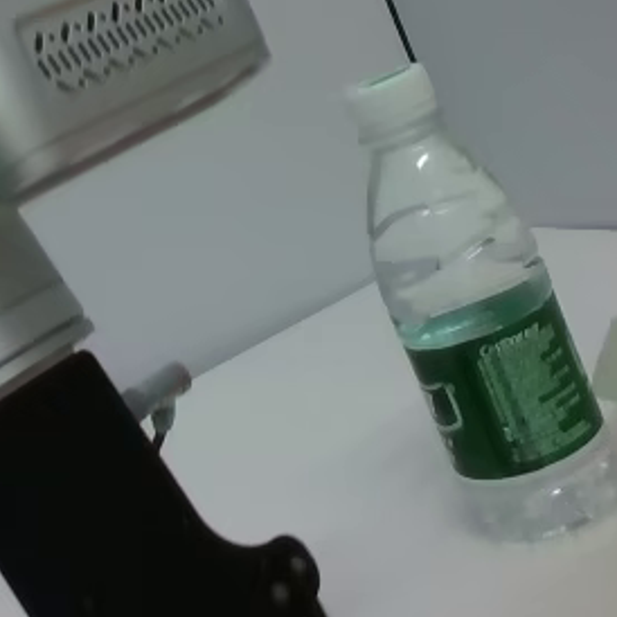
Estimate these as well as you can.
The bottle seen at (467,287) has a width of 0.057 metres.
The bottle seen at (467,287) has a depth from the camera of 0.489 metres.
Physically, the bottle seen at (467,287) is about 0.181 metres in length.
